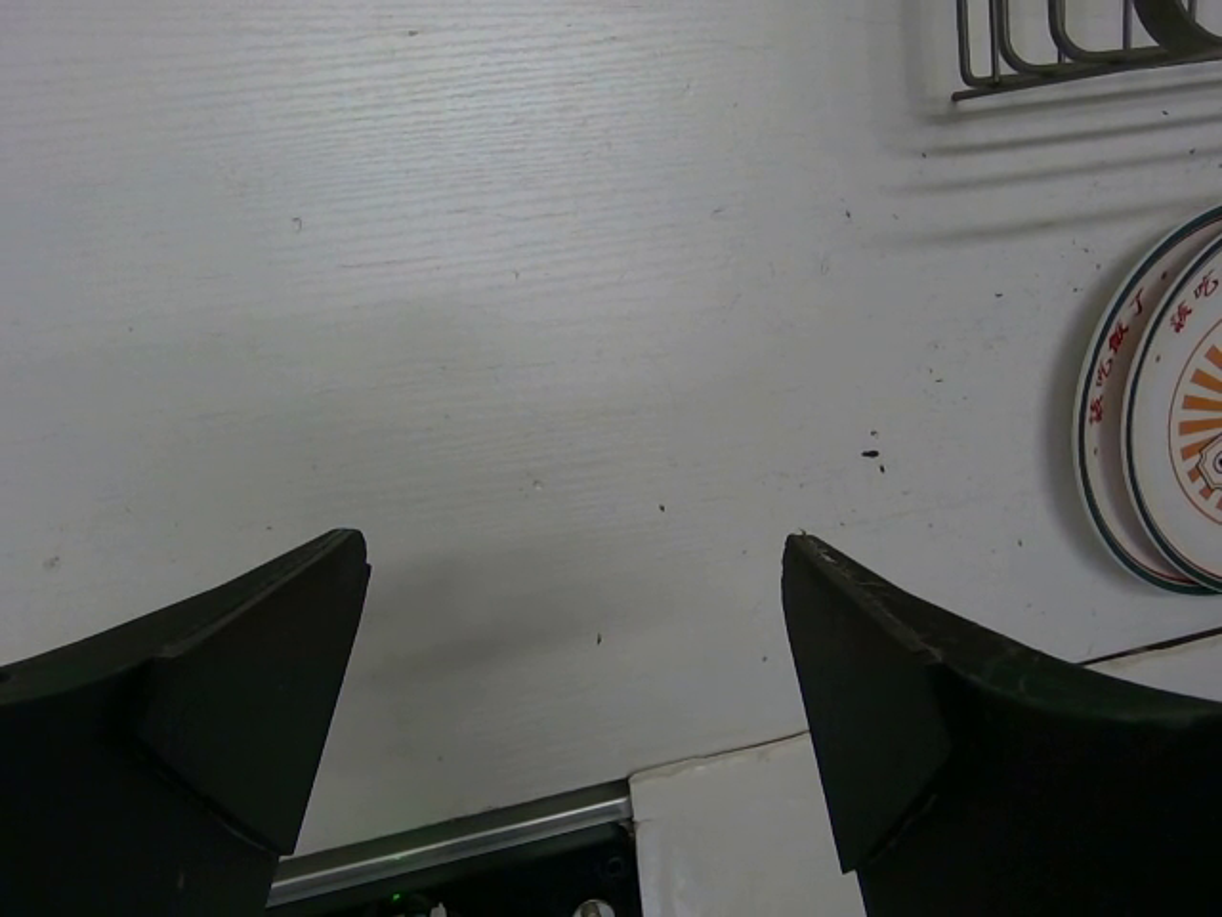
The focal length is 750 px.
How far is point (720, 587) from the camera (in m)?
0.31
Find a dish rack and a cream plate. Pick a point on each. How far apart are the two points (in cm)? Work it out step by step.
Dish rack: at (1159, 33), depth: about 31.0 cm
Cream plate: at (1173, 400), depth: about 34.1 cm
Gap across the image: about 15.3 cm
Depth gap = 34.1 - 31.0 = 3.1 cm
Straight-line distance = sqrt(gap across the image^2 + depth gap^2) = sqrt(15.3^2 + 3.1^2) = 15.6 cm
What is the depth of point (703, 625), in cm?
31.2
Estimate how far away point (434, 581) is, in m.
0.28
